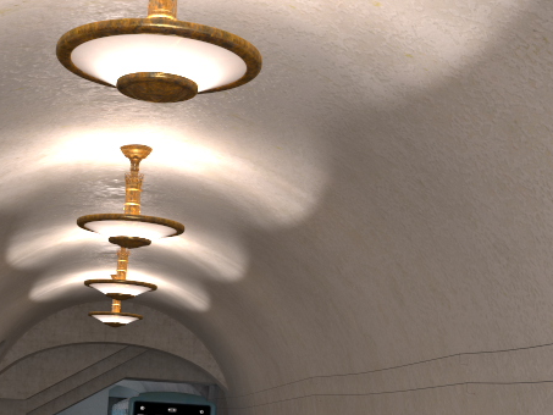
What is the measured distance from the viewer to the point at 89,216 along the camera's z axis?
9.63 metres

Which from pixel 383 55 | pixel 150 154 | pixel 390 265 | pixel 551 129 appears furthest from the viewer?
pixel 150 154

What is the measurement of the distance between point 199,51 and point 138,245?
5.10m

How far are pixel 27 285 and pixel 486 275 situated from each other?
11279 millimetres

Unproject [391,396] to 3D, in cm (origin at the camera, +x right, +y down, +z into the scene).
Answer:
(116, 192, 1108)

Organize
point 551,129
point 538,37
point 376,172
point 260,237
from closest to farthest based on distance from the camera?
point 538,37
point 551,129
point 376,172
point 260,237

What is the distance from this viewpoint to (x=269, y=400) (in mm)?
18823

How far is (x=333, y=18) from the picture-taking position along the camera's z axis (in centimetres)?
634

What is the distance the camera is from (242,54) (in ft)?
16.8

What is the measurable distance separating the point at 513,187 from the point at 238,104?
2.51 m

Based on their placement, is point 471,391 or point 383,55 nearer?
point 383,55

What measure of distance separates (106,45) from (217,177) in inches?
227

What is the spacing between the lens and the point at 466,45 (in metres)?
5.83

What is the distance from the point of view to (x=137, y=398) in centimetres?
2633

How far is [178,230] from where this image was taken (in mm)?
9918

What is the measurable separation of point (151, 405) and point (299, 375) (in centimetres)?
1149

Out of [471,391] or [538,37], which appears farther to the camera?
[471,391]

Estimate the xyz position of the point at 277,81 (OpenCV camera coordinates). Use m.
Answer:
(0.00, -0.87, 7.61)

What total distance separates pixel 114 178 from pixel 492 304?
195 inches

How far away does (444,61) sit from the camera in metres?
6.12

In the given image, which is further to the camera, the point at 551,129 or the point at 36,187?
the point at 36,187

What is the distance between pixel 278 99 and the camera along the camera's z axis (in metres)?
7.96

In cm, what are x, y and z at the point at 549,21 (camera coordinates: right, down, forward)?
(124, -85, 516)
